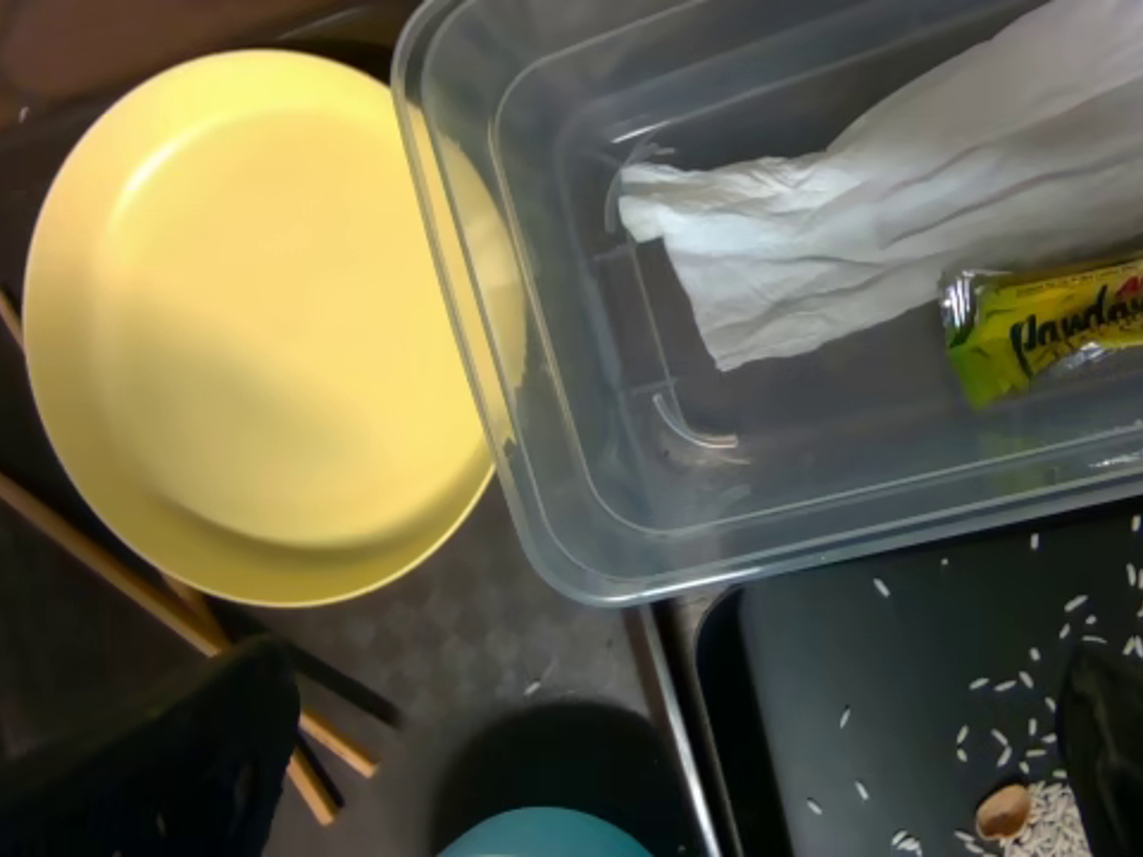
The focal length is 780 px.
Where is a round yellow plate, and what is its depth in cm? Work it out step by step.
Location: (258, 413)
Edges: (164, 74), (312, 604)
Size in pixels = sqrt((312 - 164)^2 + (604 - 74)^2) = 550 px
Actual size ≈ 18.5 cm
Distance = focal length * actual size / size in pixels = 780 * 18.5 / 550 = 26.2 cm
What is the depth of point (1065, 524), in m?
0.242
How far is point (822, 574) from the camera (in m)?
0.256
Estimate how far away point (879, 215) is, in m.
0.224
